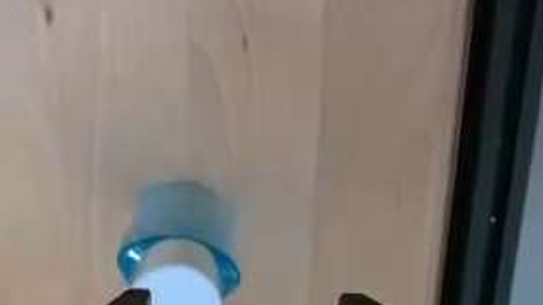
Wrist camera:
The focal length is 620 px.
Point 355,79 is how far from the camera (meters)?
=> 0.232 m
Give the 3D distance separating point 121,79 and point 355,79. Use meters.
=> 0.084 m
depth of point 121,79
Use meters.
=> 0.222 m
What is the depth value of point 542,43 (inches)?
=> 9.2 in
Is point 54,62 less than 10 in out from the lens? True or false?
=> true
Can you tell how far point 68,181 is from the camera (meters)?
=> 0.227 m
